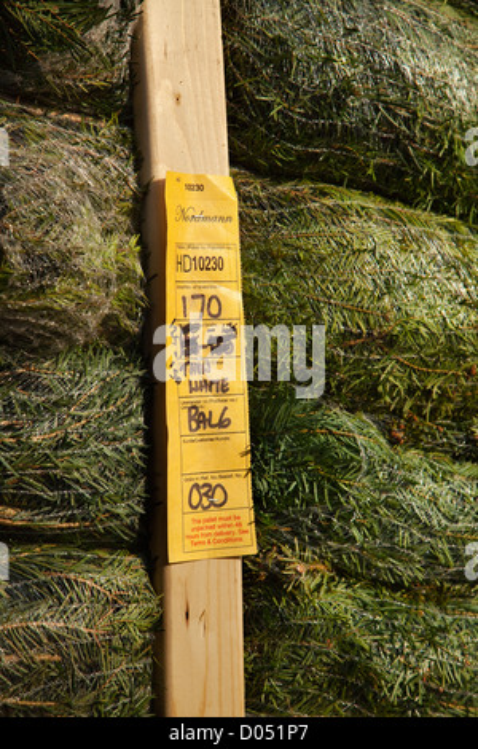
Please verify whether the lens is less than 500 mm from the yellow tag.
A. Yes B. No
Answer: B
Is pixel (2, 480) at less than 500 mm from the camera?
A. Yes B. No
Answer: B
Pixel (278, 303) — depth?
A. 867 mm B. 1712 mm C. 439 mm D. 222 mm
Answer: A
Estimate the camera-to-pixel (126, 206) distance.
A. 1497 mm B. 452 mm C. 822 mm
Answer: C
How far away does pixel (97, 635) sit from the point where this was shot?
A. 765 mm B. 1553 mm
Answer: A
